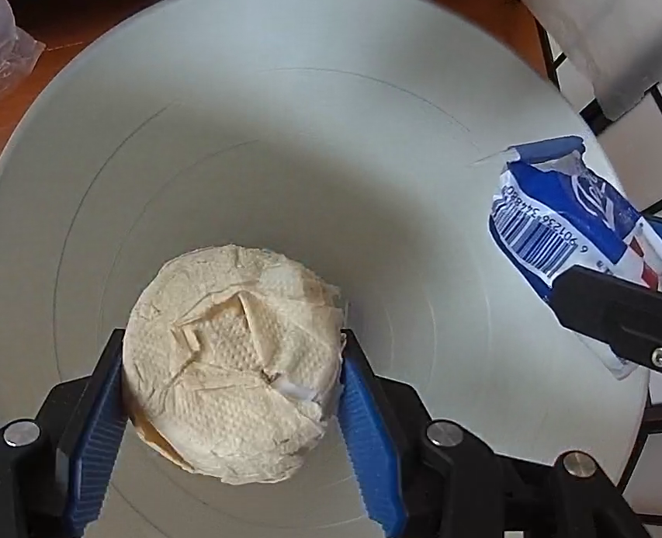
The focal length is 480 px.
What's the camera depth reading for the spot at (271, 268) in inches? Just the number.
4.4
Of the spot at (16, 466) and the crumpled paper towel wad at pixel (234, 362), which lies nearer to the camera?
spot at (16, 466)
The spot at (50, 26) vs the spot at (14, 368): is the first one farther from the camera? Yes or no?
Yes
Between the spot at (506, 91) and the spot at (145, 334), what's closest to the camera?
spot at (145, 334)
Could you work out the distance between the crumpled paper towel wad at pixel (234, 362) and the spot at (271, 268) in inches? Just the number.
1.0
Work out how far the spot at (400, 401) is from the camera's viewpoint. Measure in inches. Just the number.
3.7
